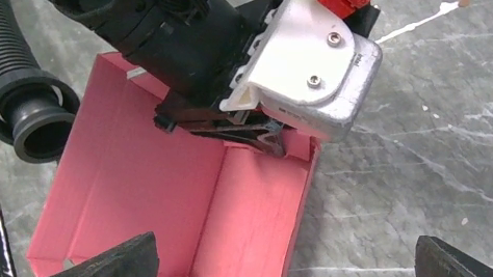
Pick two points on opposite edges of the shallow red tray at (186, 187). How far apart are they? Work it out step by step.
Physical span ≈ 16.8 cm
Opposite edges: (61, 160), (293, 242)
Span in pixels = √((293 − 61)² + (242 − 160)²) = 246 px
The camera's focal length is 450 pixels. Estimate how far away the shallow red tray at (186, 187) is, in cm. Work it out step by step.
Distance from the camera = focal length × physical span ÷ span in pixels = 450 × 16.8 ÷ 246 = 30.7 cm
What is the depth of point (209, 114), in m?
0.23
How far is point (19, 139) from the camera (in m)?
0.34
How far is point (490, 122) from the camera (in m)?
0.34
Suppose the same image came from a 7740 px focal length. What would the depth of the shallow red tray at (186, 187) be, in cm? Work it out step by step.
Distance from the camera = focal length × physical span ÷ span in pixels = 7740 × 16.8 ÷ 246 = 528.6 cm
